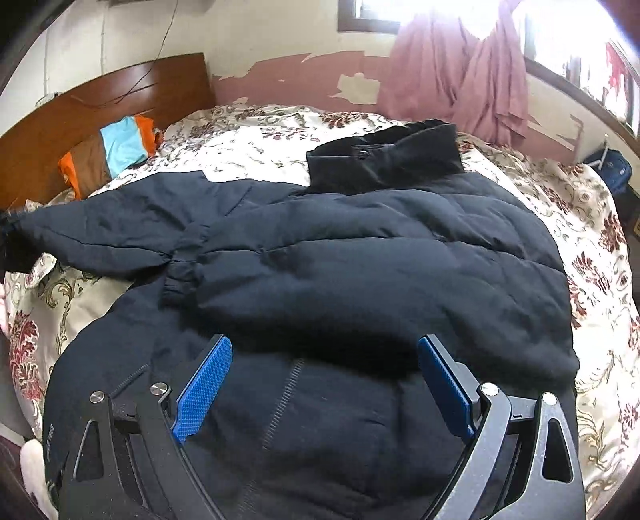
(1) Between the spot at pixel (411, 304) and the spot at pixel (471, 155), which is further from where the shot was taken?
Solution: spot at pixel (471, 155)
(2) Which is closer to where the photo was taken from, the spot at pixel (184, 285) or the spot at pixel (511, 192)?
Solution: spot at pixel (184, 285)
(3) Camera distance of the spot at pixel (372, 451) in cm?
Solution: 10.3
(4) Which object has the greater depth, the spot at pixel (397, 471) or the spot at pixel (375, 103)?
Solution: spot at pixel (375, 103)
